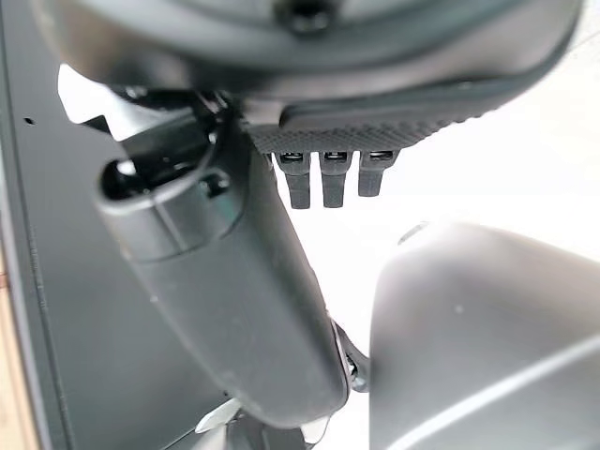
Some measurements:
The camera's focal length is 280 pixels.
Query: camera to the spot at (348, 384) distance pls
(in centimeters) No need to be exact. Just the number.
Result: 9
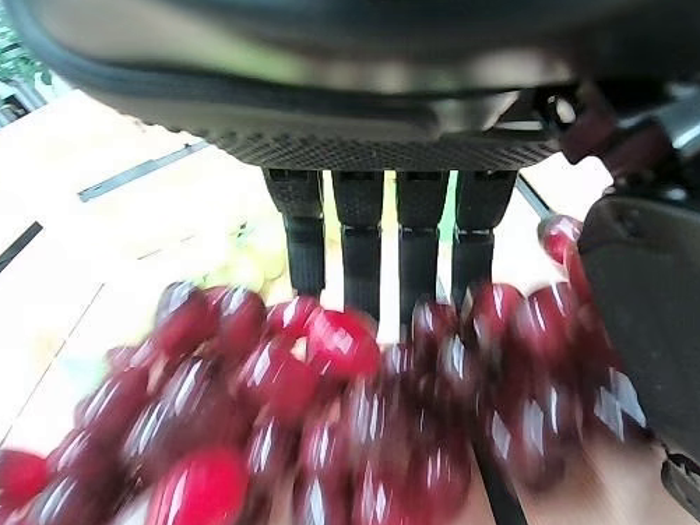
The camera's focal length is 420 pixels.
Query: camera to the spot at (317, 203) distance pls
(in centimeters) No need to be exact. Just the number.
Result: 12
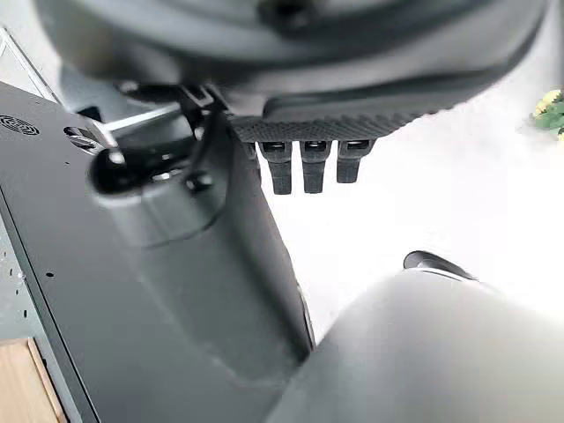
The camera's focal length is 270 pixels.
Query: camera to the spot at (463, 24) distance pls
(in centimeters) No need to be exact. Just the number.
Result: 5
